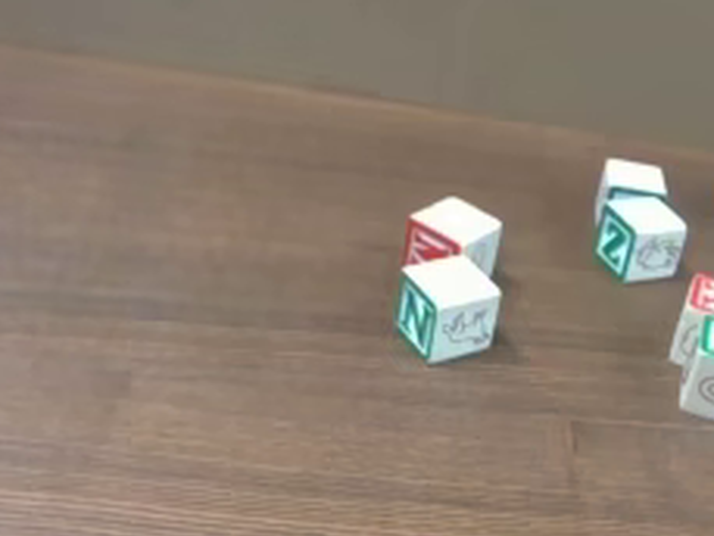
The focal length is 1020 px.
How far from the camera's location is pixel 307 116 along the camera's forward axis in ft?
1.92

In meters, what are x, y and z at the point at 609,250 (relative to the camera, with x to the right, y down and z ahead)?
(0.122, -0.008, 0.476)

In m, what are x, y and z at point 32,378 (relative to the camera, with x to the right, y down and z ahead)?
(-0.112, 0.039, 0.379)

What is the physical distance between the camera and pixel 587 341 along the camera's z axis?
1.401 feet

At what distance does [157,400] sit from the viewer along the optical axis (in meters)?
0.38

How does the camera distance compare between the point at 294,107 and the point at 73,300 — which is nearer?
the point at 73,300

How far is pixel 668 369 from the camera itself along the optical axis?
41.7cm

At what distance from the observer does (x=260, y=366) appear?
0.39 meters

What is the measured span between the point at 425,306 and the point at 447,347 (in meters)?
0.02

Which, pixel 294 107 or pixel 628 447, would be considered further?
pixel 294 107

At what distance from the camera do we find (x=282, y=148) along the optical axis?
1.806ft

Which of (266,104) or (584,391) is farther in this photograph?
(266,104)

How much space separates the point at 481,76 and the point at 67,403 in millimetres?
336

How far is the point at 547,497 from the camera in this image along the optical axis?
13.66 inches

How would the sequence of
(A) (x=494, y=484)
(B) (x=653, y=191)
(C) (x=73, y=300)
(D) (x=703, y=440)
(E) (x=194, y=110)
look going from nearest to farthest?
(A) (x=494, y=484) < (D) (x=703, y=440) < (C) (x=73, y=300) < (B) (x=653, y=191) < (E) (x=194, y=110)

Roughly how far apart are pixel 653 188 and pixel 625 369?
12.1 centimetres

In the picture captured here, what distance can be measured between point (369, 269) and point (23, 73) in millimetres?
252

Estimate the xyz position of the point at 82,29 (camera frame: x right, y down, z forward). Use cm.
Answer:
(-15.3, -13.7, 61.7)

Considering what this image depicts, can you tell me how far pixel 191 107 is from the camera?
578mm

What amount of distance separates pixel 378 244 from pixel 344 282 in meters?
0.04

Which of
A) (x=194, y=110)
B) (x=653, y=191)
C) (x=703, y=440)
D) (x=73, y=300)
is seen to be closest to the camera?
(x=703, y=440)

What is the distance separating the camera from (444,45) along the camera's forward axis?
23.63 inches

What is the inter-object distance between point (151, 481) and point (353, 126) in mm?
292
